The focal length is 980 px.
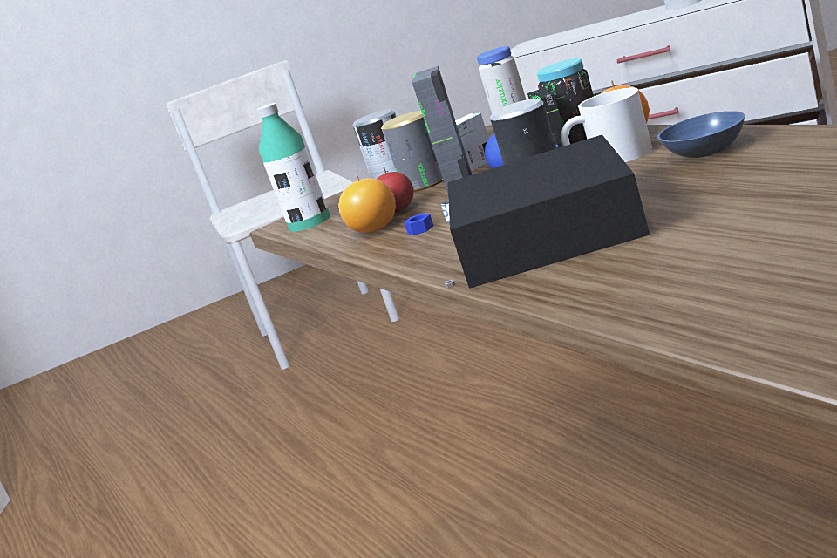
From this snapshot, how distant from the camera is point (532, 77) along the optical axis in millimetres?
2608

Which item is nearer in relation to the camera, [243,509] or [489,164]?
[489,164]

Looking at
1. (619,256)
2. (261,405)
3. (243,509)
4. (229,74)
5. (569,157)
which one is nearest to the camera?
(619,256)

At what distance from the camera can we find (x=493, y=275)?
1043 mm

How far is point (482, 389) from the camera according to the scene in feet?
8.163

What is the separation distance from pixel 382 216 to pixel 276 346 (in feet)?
5.734

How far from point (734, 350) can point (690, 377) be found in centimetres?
4.0

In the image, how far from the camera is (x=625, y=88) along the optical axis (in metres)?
1.340

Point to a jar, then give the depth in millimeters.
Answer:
[500,78], 1630 millimeters

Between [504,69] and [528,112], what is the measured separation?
1.216ft

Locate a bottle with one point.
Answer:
(290, 172)

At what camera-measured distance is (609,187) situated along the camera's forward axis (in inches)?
39.72

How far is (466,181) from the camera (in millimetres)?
1190

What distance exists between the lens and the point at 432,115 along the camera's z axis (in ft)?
4.508

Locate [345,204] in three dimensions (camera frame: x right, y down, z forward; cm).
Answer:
(-10.0, -10.3, 135.4)

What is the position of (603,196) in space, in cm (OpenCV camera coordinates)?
(19.1, -8.5, 101.2)

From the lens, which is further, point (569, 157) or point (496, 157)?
point (496, 157)

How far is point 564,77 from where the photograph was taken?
4.777ft

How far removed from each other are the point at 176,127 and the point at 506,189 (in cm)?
229.3
